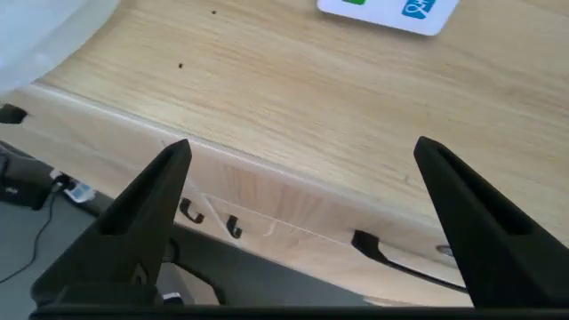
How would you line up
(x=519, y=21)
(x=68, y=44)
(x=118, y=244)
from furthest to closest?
1. (x=519, y=21)
2. (x=68, y=44)
3. (x=118, y=244)

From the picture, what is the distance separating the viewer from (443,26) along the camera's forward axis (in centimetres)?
22.7

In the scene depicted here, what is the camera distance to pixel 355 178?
0.626 feet

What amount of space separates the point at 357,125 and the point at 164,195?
14.7cm

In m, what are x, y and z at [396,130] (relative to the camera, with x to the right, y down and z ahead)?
(0.080, -0.021, 0.207)

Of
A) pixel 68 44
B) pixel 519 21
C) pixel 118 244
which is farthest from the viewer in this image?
pixel 519 21

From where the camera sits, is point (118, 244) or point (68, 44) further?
point (68, 44)

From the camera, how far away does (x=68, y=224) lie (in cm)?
104.4

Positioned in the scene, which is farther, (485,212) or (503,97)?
(503,97)

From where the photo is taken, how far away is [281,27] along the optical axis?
0.23 metres

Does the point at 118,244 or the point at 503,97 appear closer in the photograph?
the point at 118,244

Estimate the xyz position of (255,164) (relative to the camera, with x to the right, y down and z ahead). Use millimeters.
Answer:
(-18, 4, 196)

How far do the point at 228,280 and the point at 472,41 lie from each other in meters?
1.00

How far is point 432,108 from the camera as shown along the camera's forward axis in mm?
217

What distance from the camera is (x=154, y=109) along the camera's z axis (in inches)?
7.67

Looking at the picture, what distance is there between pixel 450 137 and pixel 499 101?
5.8 cm

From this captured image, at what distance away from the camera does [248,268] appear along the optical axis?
3.418 feet

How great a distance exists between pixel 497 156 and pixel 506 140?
1.8 cm

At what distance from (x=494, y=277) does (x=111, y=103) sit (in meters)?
0.22

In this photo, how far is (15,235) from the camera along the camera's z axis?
101.5cm

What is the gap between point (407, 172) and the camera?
196 millimetres

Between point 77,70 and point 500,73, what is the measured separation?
1.053 ft

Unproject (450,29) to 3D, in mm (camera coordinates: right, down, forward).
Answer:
(143, -110, 249)
